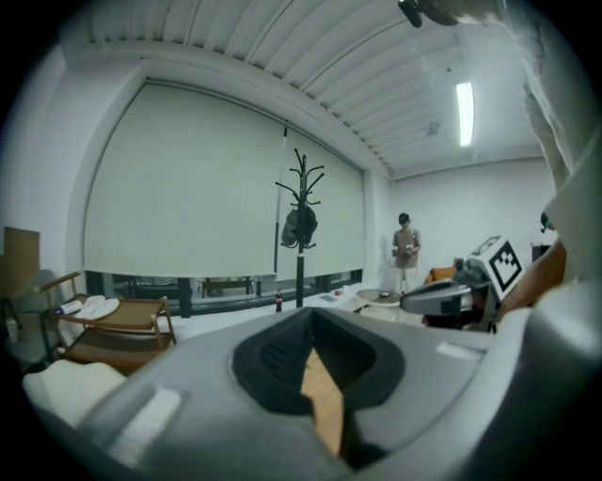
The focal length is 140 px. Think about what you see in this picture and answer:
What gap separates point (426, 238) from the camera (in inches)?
93.72

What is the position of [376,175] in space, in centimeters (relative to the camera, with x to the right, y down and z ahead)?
(136.7, -120.9, 254.4)

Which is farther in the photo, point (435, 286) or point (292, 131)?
point (292, 131)

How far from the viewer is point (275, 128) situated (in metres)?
1.393

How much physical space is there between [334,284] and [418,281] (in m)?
1.888

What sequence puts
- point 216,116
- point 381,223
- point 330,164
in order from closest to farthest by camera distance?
1. point 216,116
2. point 330,164
3. point 381,223

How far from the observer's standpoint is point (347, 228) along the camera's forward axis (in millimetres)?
2144

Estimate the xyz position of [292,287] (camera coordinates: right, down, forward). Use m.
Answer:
(-0.203, 0.680, 1.782)

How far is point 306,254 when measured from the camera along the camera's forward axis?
162.4 centimetres

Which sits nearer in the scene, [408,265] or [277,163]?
[277,163]

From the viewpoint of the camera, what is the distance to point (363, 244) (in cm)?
242.9

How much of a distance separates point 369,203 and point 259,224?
6.591 ft

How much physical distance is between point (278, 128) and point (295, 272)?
5.553ft

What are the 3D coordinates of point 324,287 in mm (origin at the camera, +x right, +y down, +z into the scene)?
(227, 725, 1902)

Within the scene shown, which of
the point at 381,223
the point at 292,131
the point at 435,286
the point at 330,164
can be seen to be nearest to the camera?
the point at 435,286

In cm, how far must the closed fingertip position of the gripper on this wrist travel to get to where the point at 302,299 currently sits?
93.0

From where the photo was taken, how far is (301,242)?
966mm

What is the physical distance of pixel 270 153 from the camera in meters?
1.362

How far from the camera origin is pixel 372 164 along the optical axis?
2372 mm

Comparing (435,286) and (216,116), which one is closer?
(435,286)

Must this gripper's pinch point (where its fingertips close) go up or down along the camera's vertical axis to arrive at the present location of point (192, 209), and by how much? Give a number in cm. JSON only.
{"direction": "up", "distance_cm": 25.8}

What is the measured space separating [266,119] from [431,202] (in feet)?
10.459

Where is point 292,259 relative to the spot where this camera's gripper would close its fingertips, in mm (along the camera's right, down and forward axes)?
(-175, 203, 1395)

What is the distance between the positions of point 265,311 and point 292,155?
1727mm

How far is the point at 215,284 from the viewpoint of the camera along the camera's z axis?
118.9 centimetres

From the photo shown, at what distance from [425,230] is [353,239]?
166.2 centimetres

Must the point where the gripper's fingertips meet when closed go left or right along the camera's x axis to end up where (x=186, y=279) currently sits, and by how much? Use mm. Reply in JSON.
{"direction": "left", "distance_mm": 979}
